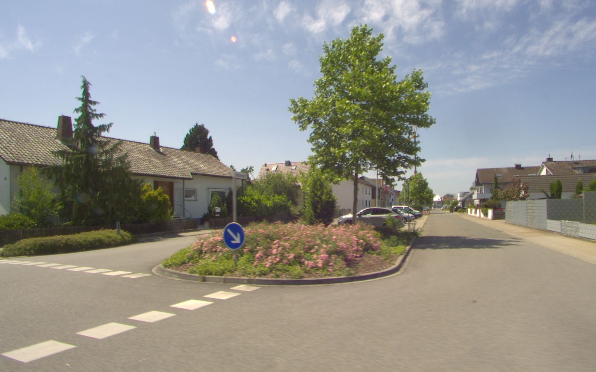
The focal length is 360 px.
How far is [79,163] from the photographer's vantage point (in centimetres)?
1908

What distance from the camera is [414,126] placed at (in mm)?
16949

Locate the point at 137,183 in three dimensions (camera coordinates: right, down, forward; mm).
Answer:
(-8866, -137, 20494)

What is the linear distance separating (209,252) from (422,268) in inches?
228

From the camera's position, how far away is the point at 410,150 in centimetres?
1636

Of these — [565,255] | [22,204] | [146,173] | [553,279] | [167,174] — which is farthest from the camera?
[167,174]

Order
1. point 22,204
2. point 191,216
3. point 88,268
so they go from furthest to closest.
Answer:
point 191,216 > point 22,204 > point 88,268

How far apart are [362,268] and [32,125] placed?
2492 cm

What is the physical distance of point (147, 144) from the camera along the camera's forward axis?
1234 inches

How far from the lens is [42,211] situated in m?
18.1

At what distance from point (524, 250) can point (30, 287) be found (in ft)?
50.3

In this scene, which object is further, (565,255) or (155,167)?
(155,167)

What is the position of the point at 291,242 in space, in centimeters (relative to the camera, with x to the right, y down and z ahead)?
(-16, 131, 870)

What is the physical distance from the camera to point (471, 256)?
38.0 feet

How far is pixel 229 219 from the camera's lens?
95.7ft

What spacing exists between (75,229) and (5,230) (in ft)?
8.45

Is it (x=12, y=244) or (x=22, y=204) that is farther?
(x=22, y=204)

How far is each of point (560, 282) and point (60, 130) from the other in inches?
1070

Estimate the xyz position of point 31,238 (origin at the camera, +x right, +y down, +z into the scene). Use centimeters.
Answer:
(-1185, 227, 1659)

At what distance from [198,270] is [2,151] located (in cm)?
1727

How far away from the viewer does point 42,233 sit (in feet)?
55.3

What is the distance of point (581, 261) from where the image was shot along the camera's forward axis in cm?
1044

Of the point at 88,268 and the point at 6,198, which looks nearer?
the point at 88,268
